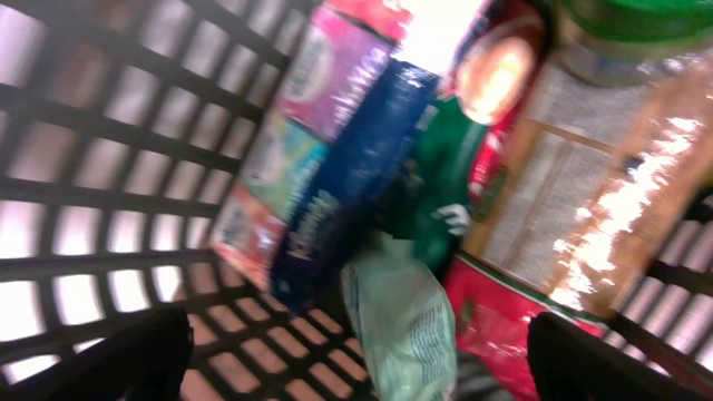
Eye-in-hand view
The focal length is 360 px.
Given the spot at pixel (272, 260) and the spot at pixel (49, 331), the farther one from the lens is the spot at pixel (272, 260).
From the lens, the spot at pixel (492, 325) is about nineteen centimetres away.
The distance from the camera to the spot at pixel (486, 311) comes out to nineteen centimetres.
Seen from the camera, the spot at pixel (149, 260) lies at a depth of twenty centimetres.
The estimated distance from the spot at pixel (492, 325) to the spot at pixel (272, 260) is thirteen centimetres.
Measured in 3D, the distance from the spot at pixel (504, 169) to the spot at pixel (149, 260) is twenty centimetres.
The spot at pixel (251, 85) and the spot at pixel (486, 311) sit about nineteen centimetres from each other.
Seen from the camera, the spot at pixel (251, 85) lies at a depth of twenty-two centimetres.
